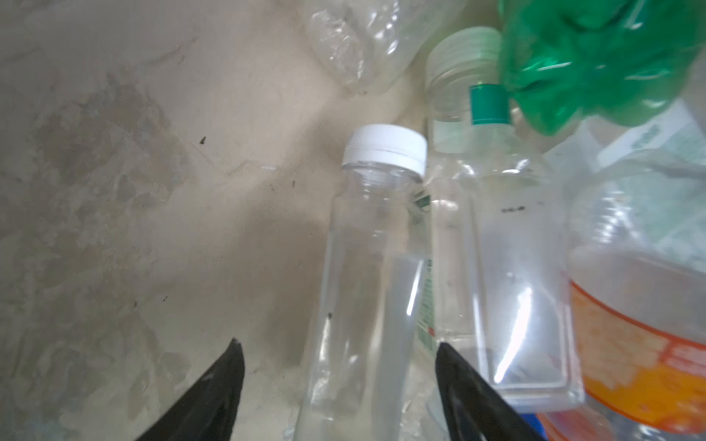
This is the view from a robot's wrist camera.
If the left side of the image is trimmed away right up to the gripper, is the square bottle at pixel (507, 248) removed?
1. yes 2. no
2
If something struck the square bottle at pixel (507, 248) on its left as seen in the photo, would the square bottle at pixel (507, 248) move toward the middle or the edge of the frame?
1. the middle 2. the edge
2
